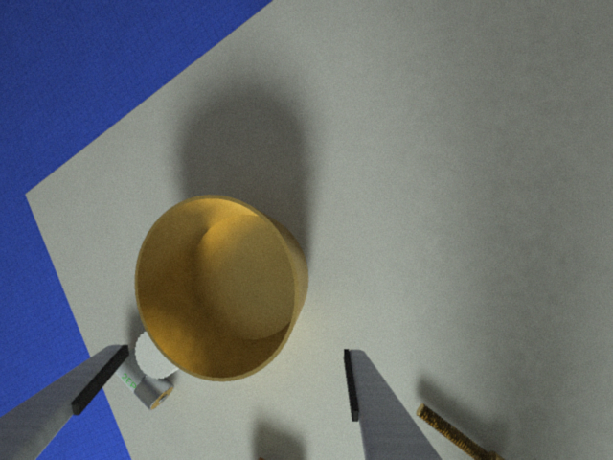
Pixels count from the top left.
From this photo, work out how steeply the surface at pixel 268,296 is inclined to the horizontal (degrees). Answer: 0
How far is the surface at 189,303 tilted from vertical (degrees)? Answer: 11
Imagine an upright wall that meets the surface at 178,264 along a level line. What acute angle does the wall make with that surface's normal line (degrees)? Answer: 79
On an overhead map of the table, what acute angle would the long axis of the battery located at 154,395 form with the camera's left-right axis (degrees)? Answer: 37
